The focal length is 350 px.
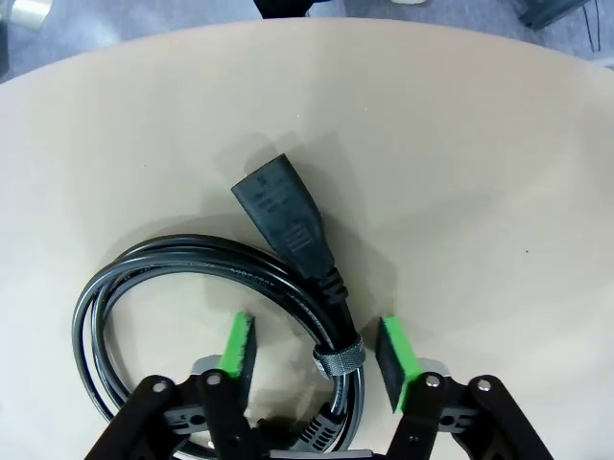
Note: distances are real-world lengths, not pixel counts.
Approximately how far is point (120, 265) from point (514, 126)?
0.555 ft

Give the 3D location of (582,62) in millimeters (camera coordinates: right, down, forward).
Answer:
(116, -74, 99)

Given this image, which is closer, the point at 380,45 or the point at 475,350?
the point at 380,45

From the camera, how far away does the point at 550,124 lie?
0.360 feet

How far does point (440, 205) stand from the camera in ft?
0.410

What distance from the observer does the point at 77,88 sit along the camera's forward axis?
118mm

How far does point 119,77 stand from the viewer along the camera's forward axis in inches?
4.57

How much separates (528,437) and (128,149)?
6.65 inches

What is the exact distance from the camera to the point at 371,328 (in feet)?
0.475

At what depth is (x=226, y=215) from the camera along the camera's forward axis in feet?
0.433

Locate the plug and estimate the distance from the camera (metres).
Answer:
(283, 212), 0.119 metres

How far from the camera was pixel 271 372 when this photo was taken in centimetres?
15.7

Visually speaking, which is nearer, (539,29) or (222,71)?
(222,71)

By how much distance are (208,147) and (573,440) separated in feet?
1.016

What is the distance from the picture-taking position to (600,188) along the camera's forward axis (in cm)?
11.6

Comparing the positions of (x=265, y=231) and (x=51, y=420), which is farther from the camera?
(x=51, y=420)

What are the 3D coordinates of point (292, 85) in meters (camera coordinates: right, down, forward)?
(-0.006, -0.054, 0.114)

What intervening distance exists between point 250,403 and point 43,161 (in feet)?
0.530
